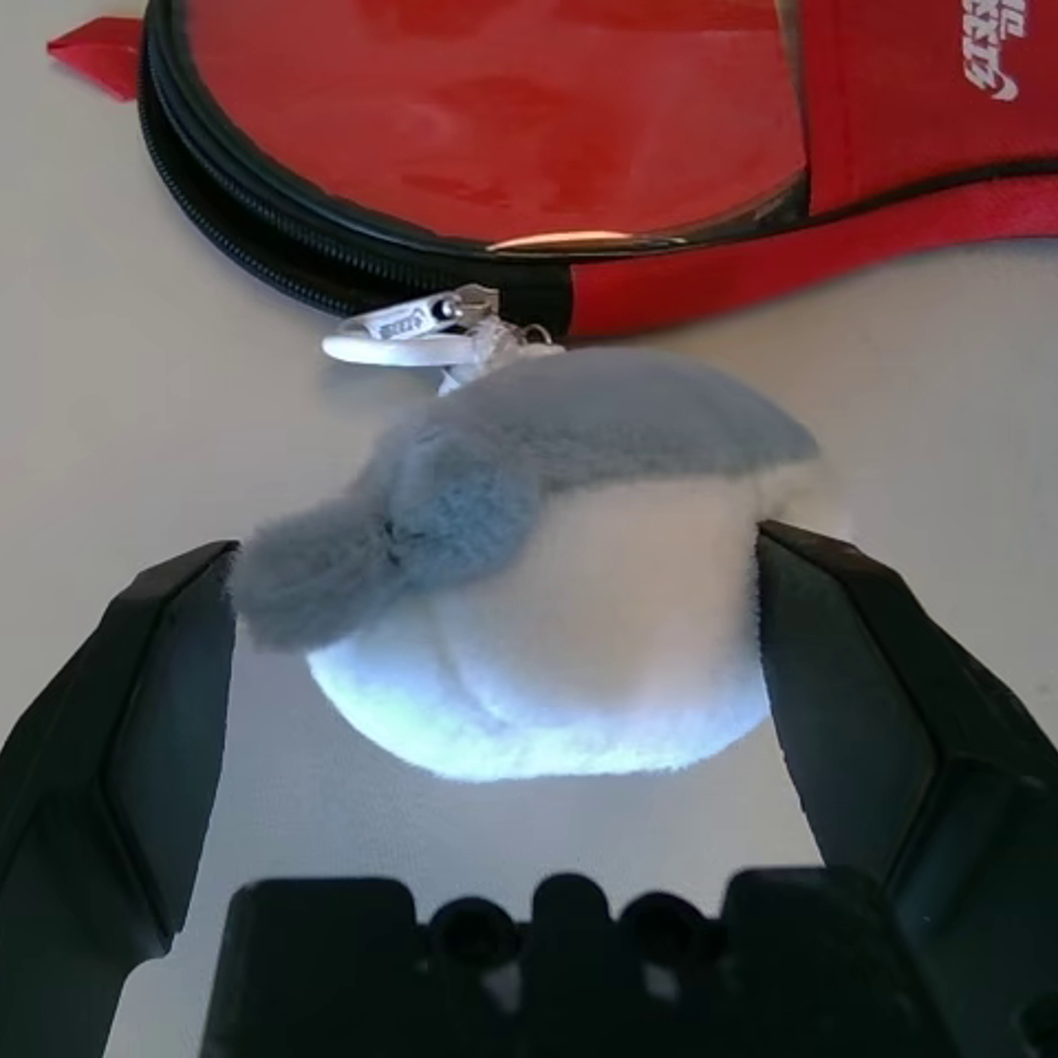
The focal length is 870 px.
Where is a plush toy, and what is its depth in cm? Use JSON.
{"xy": [523, 596], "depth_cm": 11.4}
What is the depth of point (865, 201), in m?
0.19
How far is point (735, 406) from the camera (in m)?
0.12
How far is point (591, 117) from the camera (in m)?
0.20
